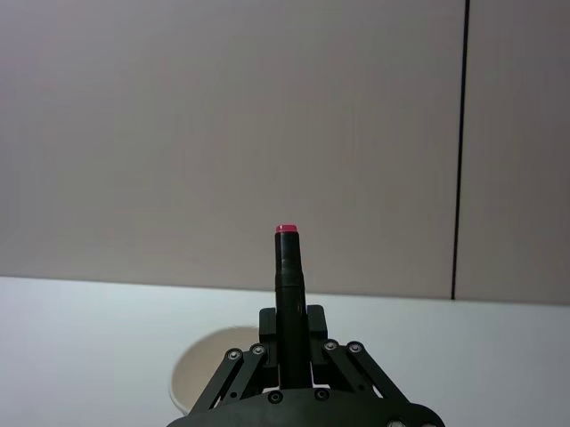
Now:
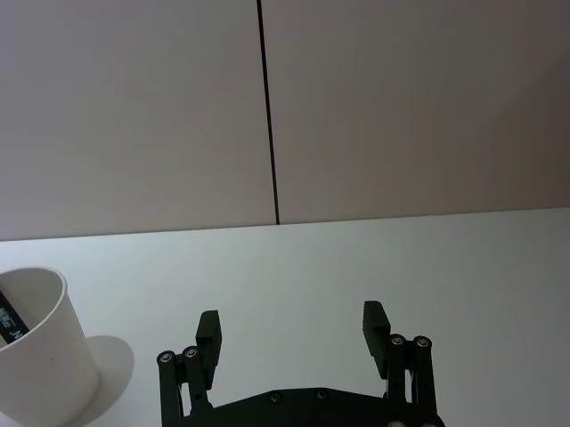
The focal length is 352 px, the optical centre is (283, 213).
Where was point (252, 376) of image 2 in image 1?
out of view
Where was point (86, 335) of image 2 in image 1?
hidden
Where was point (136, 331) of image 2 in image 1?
hidden
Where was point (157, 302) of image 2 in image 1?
hidden
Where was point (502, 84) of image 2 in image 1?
out of view
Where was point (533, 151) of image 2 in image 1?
out of view
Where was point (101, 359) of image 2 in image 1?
hidden
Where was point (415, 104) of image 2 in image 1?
out of view
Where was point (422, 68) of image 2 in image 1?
out of view
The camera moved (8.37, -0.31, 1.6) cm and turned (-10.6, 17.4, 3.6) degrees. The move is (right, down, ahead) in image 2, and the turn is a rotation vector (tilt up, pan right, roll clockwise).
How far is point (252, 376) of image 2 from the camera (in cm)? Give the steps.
In image 1: out of view, so can't triangulate
Depth: about 32.2 cm
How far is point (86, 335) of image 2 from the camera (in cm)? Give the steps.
In image 1: hidden, so can't triangulate
Depth: about 36.5 cm
